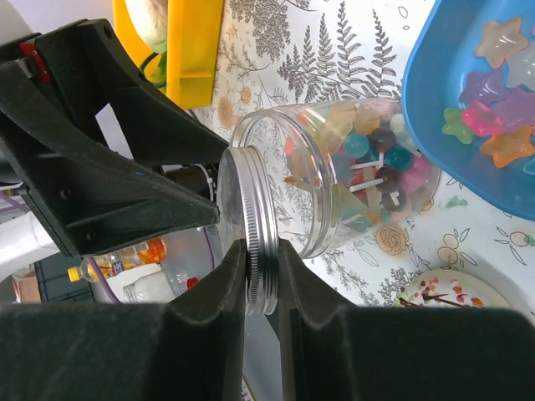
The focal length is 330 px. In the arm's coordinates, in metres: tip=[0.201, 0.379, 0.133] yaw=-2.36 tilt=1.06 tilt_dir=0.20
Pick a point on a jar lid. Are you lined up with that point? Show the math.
Jar lid: at (244, 192)
Going straight down, the gripper lands at: (314, 230)
Gap right in the image ≈ 0.003 m
Gap up in the image ≈ 0.028 m
Image right, in the arm's axes = (cos(yaw), sin(yaw)) = (cos(-2.36), sin(-2.36)) = (-0.710, -0.704)
Image up, in the arm's axes = (-sin(yaw), cos(yaw)) = (0.704, -0.710)
Move = gap right × image right + gap up × image up = 0.003 × (-0.710, -0.704) + 0.028 × (0.704, -0.710) = (0.018, -0.022) m
Goal = tip + move = (0.201, 0.379) + (0.018, -0.022) = (0.219, 0.357) m
Length of the move = √(0.018² + (-0.022)²) = 0.028 m
Lined up (within 0.02 m)? 0.028 ≥ 0.02, so no
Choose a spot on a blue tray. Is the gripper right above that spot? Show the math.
Blue tray: at (440, 60)
Going straight down, the gripper lands at: (314, 230)
Gap right in the image ≈ 0.014 m
Gap up in the image ≈ 0.079 m
Image right, in the arm's axes = (cos(yaw), sin(yaw)) = (cos(-2.36), sin(-2.36)) = (-0.710, -0.704)
Image up, in the arm's axes = (-sin(yaw), cos(yaw)) = (0.704, -0.710)
Move = gap right × image right + gap up × image up = 0.014 × (-0.710, -0.704) + 0.079 × (0.704, -0.710) = (0.046, -0.066) m
Goal = tip + move = (0.201, 0.379) + (0.046, -0.066) = (0.247, 0.313) m
Length of the move = √(0.046² + (-0.066)²) = 0.080 m
Lined up (within 0.02 m)? 0.080 ≥ 0.02, so no
